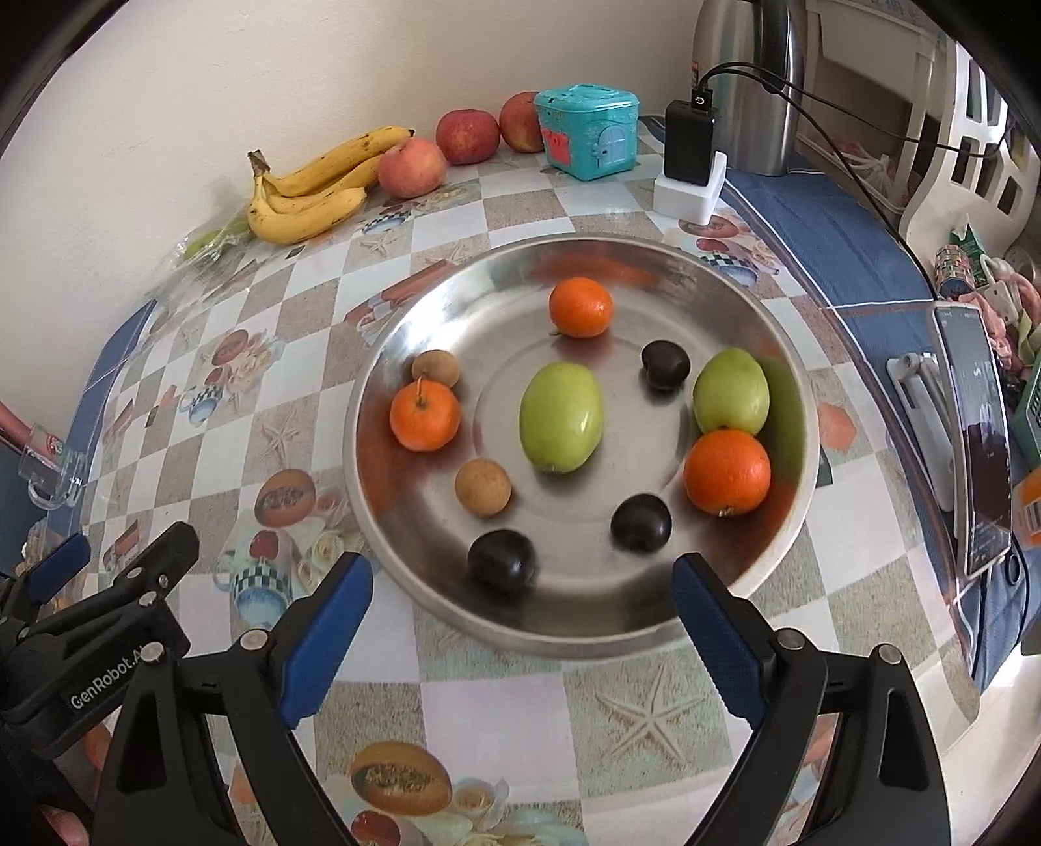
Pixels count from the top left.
If the robot picked up the green fruit located at (x=561, y=407), it would carry it to the orange located at (x=728, y=465) by moving it to the right in the frame.
The way the round steel tray located at (x=598, y=600) must go, vertically in the frame, to land at the green fruit located at (x=561, y=407) is up.
Vertical direction in the photo, the round steel tray located at (x=598, y=600) to the orange located at (x=728, y=465): up.
